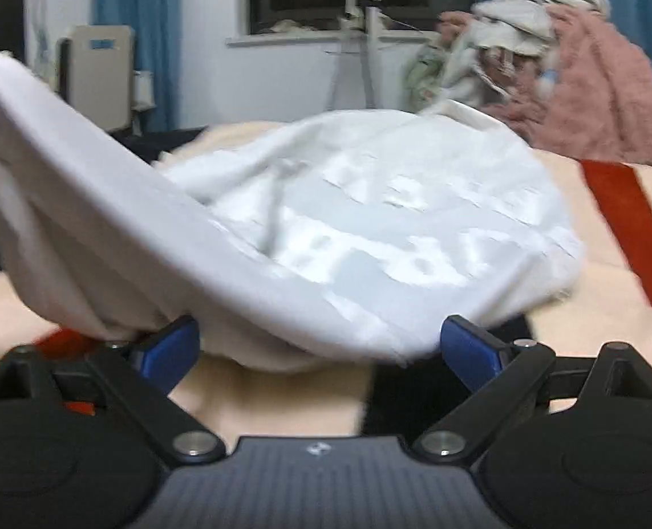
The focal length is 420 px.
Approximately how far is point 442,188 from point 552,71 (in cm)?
88.9

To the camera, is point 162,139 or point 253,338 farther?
point 162,139

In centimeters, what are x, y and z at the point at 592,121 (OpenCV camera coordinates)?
(63.1, -31.9, 80.9)

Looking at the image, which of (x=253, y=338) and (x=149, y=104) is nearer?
(x=253, y=338)

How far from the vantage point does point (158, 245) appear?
13.0cm

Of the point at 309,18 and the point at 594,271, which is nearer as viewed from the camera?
the point at 594,271

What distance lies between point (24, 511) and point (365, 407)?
0.499 ft

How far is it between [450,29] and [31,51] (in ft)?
5.169

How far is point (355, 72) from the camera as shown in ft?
4.419

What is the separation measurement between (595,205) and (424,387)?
325 millimetres

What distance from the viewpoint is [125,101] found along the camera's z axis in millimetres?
1229

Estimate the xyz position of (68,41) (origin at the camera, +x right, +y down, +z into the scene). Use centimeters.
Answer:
(-71.3, -59.2, 88.4)

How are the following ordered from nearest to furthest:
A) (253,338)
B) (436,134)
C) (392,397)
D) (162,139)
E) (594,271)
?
(253,338)
(392,397)
(594,271)
(436,134)
(162,139)

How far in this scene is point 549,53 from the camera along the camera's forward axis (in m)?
0.882

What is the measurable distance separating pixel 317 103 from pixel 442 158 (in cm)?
138.3

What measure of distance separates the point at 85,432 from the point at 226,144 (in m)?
0.518

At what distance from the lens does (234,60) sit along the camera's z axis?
5.272ft

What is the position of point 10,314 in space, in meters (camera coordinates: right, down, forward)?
(-0.206, 0.039, 0.221)

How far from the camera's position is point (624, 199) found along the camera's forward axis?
388 mm

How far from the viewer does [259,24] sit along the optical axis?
1598 millimetres

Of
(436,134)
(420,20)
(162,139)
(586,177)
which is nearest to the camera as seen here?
(436,134)

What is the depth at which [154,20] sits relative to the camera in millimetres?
1487

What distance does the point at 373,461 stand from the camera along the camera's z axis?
56 mm
